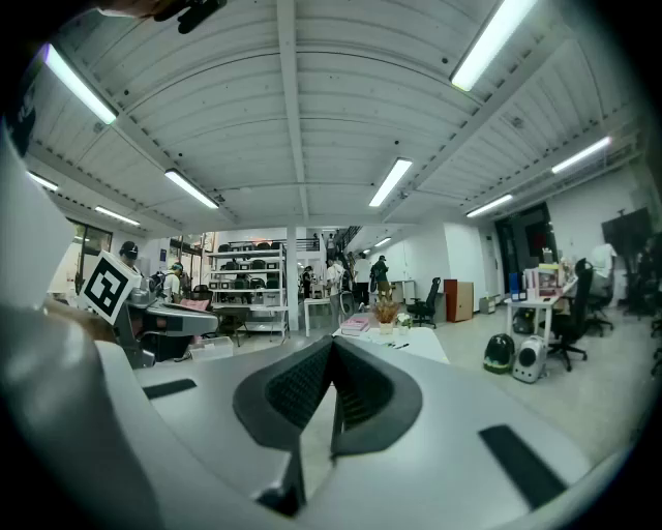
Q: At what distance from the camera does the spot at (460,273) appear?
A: about 3.08 meters
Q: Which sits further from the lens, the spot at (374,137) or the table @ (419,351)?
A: the spot at (374,137)
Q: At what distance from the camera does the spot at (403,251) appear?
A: about 4.77 meters
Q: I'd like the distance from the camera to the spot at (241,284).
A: about 3.20 meters
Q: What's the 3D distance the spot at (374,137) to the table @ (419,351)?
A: about 2.23 meters
